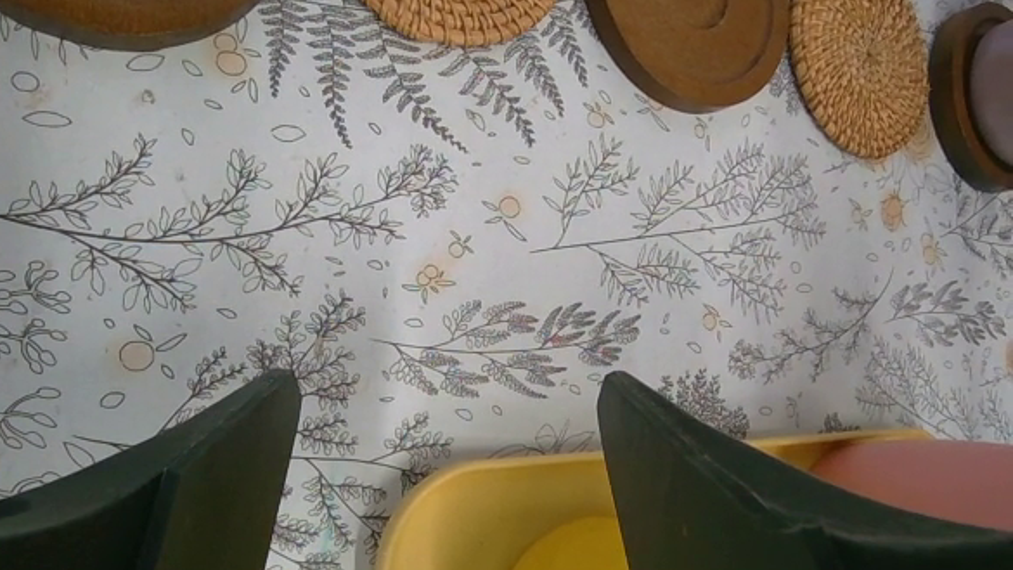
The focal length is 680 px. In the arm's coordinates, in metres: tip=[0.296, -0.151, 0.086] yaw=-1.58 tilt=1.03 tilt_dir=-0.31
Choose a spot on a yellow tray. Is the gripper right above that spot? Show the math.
Yellow tray: at (452, 543)
Where the gripper would land: (342, 375)
Gap right in the image ≈ 0.039 m
Gap up in the image ≈ -0.057 m
Image right, in the arm's axes = (cos(yaw), sin(yaw)) = (cos(-1.58), sin(-1.58)) = (-0.009, -1.000)
Image up, in the arm's axes = (-sin(yaw), cos(yaw)) = (1.000, -0.009)
Move = gap right × image right + gap up × image up = 0.039 × (-0.009, -1.000) + (-0.057) × (1.000, -0.009) = (-0.057, -0.038) m
New position = tip + move = (0.296, -0.151) + (-0.057, -0.038) = (0.239, -0.189) m
Length of the move = √((-0.057)² + (-0.038)²) = 0.069 m
Lined up (within 0.02 m)? 0.069 ≥ 0.02, so no
